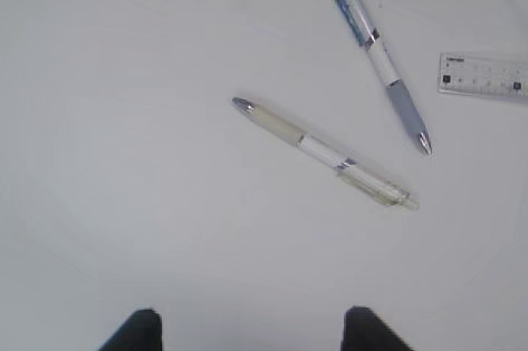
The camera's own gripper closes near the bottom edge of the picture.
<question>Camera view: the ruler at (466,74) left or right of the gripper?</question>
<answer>Right.</answer>
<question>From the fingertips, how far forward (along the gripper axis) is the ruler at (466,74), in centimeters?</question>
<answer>30 cm.</answer>
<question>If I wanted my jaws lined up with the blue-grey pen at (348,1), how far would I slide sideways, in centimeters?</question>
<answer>Right: 7 cm.</answer>
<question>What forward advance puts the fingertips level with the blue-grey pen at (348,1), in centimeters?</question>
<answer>31 cm.</answer>
